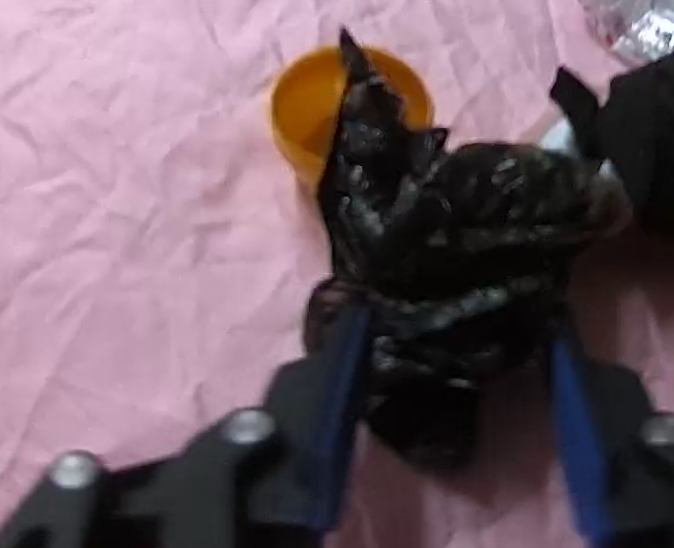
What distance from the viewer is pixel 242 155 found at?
16.0 cm

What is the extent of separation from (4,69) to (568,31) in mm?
206

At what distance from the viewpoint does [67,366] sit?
0.131 m

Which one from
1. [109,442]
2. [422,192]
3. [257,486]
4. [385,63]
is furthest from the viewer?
[385,63]

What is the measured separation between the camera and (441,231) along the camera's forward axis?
10.5 centimetres

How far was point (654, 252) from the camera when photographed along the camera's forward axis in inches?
5.66

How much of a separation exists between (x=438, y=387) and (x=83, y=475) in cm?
6.6

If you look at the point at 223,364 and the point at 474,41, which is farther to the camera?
the point at 474,41

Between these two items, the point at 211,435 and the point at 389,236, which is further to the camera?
the point at 389,236

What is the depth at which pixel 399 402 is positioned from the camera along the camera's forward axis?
0.370 ft

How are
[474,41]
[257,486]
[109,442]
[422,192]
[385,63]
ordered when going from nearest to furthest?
[257,486] < [422,192] < [109,442] < [385,63] < [474,41]

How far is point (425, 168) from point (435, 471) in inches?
2.50

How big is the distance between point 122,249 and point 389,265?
0.076 meters

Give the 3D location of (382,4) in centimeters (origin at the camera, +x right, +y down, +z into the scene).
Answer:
(1.4, -9.4, 19.1)

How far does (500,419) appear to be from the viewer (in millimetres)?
125

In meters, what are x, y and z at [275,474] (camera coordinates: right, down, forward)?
(-0.009, 0.028, 0.079)

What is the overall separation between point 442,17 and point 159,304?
0.440ft

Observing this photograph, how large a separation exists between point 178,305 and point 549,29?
0.155m

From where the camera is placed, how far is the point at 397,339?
0.108 meters

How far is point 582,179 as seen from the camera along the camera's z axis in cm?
11.3

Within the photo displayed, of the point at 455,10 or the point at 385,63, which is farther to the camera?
the point at 455,10

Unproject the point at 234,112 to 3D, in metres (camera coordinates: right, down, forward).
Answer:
(-0.031, -0.046, 0.167)

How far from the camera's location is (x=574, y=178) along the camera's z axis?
11.3cm
